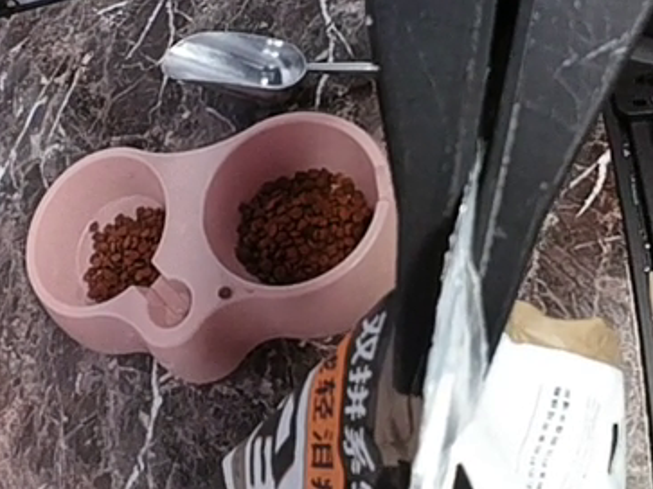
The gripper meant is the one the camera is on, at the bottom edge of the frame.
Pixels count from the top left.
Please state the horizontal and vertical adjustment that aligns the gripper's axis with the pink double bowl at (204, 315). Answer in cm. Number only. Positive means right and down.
[-13.0, 14.7]
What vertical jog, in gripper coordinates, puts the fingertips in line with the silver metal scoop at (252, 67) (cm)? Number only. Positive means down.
3.8
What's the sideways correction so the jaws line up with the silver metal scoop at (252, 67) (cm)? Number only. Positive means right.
-12.7
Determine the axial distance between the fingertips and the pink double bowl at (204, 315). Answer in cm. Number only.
22.8
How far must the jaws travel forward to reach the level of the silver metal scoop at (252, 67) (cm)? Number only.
39.9
